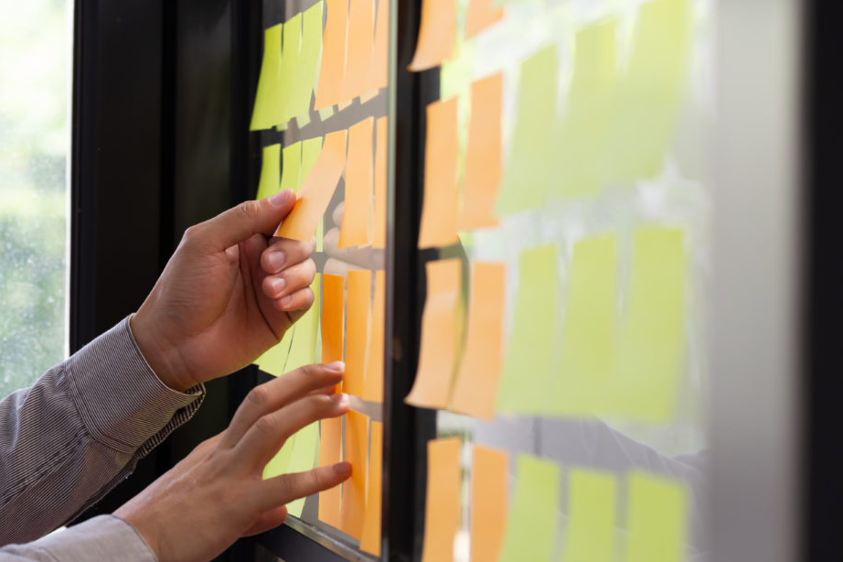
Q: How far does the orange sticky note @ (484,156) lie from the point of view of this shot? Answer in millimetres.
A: approximately 603 mm
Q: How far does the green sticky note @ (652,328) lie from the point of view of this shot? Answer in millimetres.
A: approximately 504 mm
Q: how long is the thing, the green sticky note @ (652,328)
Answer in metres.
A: approximately 0.078 m
